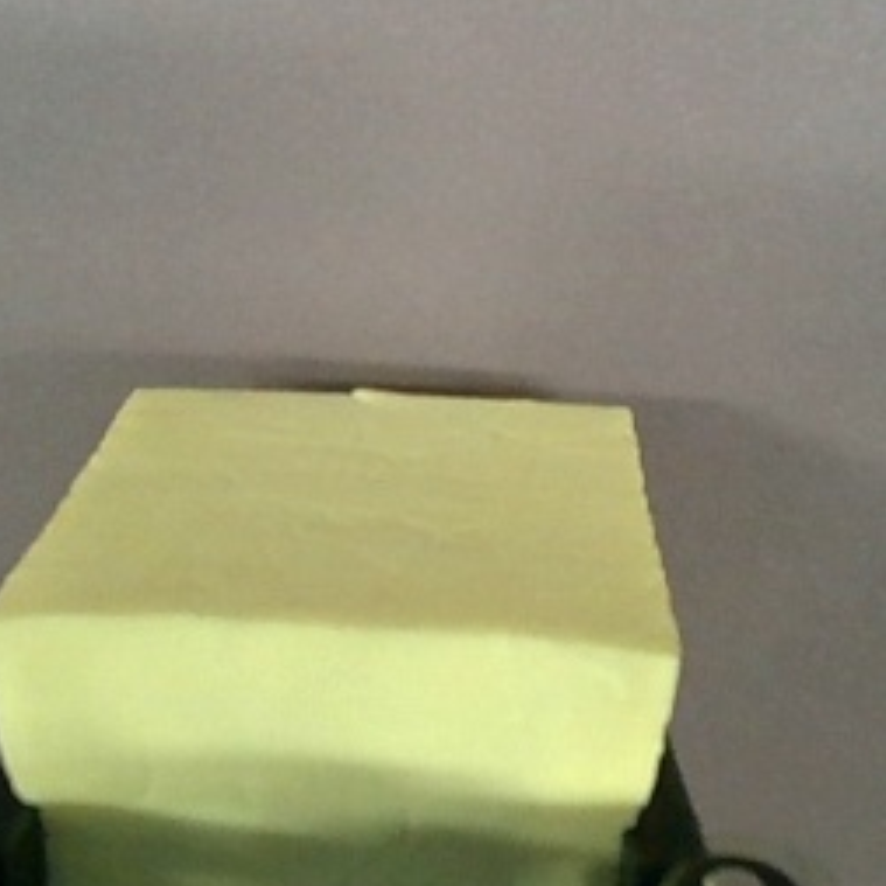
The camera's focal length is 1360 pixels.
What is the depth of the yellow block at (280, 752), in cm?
12.3
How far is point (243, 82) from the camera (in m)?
0.19
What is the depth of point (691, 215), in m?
0.19
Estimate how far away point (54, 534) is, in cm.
13.2
